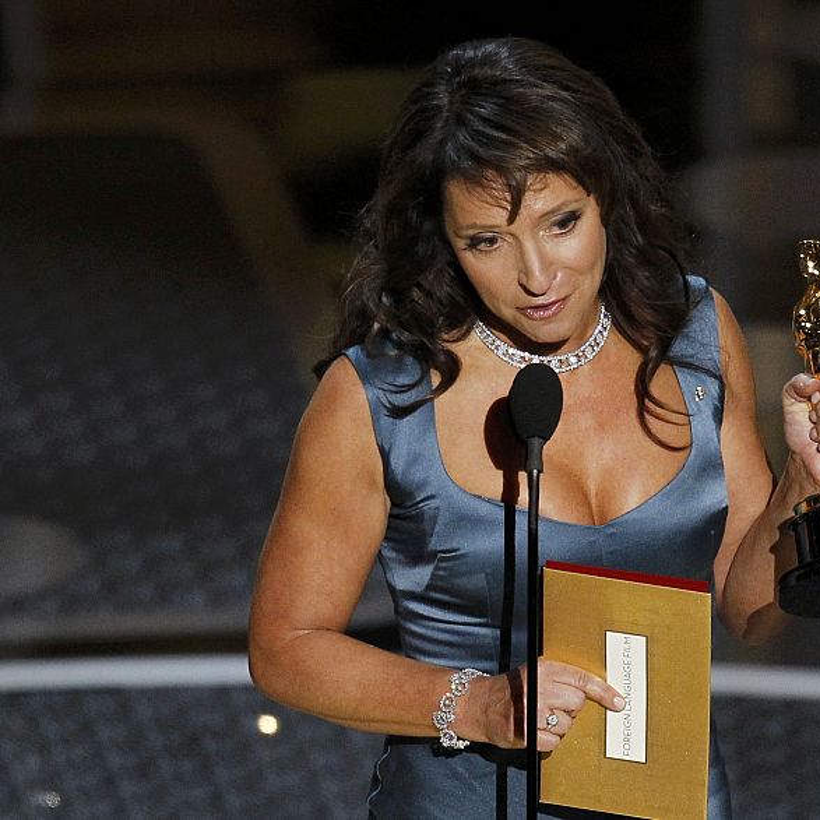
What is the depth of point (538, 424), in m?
12.231
